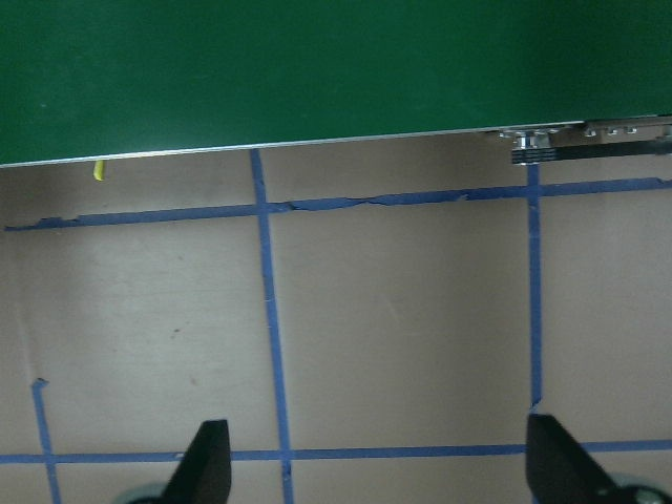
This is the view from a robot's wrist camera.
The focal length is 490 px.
1. So how much further back is point (515, 468) than point (64, 65), then?
Point (515, 468) is farther by 10 centimeters.
2. Guess how far point (82, 303) is from the lens.
Roughly 47 centimeters from the viewpoint.
3. Tell me if point (487, 360) is beyond 100 centimeters from the camera. True or false?
False.
4. Tell me the distance between point (64, 65) and point (82, 303).
approx 22 centimeters
